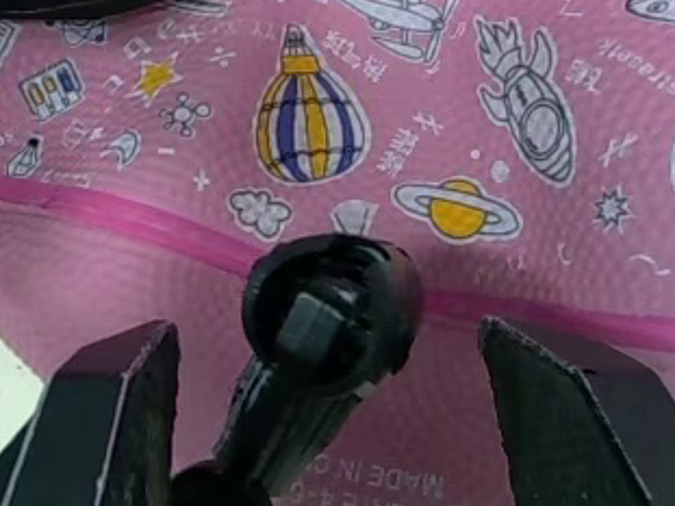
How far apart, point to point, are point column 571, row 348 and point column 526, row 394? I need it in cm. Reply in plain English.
Straight-line distance, point column 571, row 348 to point column 526, row 394: 0.8 cm.
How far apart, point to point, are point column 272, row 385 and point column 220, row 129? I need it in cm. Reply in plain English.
Straight-line distance, point column 272, row 385 to point column 220, row 129: 5.4 cm.
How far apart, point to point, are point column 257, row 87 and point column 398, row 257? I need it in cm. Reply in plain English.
Straight-line distance, point column 257, row 87 to point column 398, row 257: 4.7 cm.
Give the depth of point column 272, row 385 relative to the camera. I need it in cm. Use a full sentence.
The image puts point column 272, row 385 at a depth of 9.6 cm.
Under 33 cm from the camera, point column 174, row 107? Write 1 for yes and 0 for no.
1
